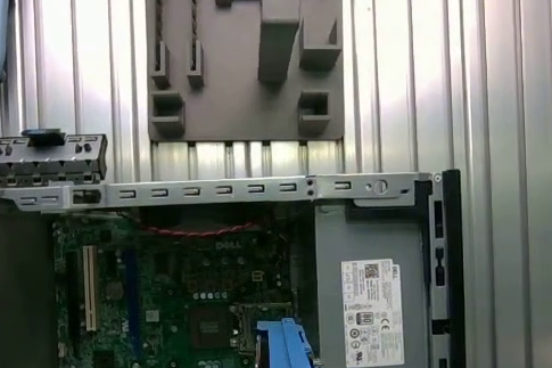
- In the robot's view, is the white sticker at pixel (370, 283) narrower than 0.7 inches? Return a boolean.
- false
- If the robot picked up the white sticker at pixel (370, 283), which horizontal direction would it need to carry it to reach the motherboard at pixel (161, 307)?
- left
